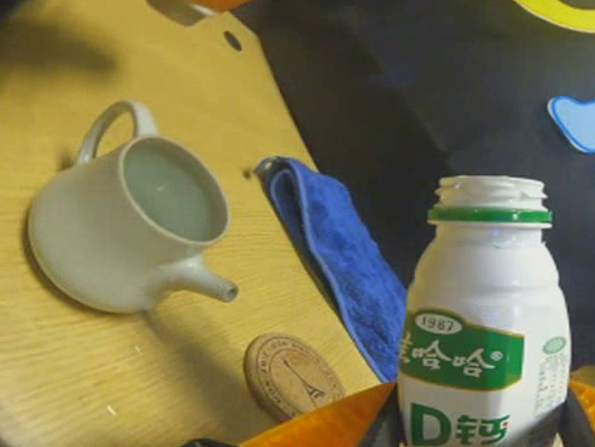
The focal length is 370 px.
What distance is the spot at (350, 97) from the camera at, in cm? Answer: 54.5 cm, roughly.
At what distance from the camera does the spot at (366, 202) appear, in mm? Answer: 522 mm from the camera.
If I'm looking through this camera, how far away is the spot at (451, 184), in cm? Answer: That's 10.3 cm.
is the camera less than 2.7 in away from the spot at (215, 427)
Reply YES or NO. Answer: NO
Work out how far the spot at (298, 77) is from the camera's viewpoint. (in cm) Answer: It's roughly 58.9 cm from the lens.
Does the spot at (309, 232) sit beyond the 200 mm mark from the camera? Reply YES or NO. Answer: YES
